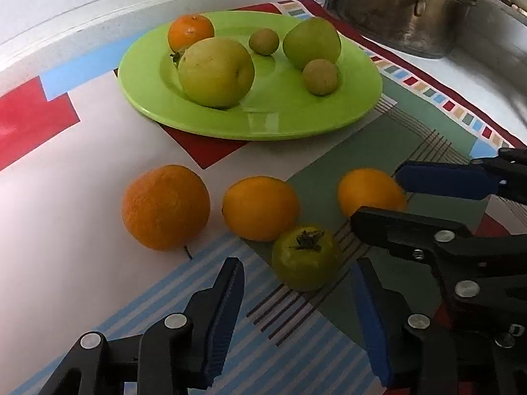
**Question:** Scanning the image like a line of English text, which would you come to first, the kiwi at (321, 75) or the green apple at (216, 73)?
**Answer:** the green apple

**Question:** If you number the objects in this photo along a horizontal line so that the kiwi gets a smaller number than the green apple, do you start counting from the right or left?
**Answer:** right

